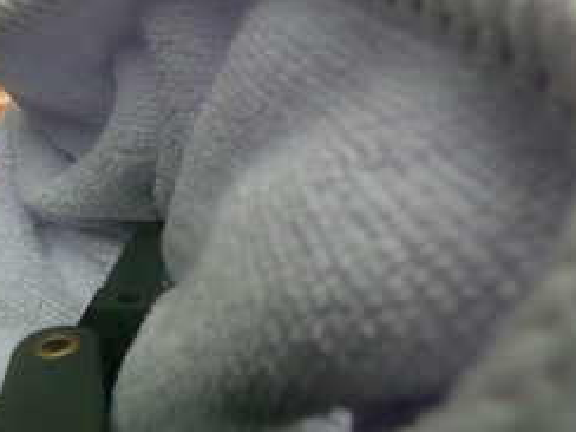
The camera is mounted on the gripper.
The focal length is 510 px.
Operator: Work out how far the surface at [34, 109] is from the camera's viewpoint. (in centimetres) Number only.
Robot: 10.9
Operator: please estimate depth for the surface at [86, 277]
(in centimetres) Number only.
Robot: 12.0
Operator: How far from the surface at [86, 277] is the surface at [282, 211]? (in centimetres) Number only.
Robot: 7.8
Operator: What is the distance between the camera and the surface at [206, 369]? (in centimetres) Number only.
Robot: 6.1
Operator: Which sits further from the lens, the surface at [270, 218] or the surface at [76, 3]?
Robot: surface at [76, 3]
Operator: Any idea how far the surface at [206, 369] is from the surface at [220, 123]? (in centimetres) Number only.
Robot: 3.6
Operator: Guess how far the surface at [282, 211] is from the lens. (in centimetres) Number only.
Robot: 6.1
